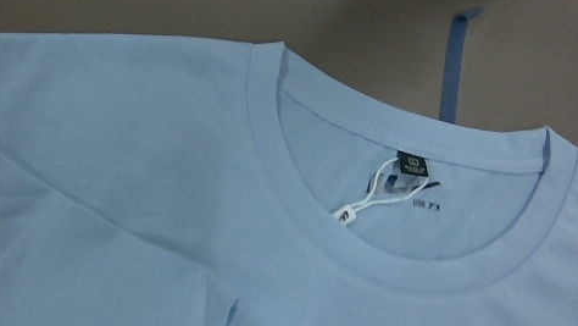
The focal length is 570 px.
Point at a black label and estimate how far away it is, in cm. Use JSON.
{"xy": [412, 165], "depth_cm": 29.5}
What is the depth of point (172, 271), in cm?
25.5
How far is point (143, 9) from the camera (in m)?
0.296
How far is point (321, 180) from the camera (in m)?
0.285
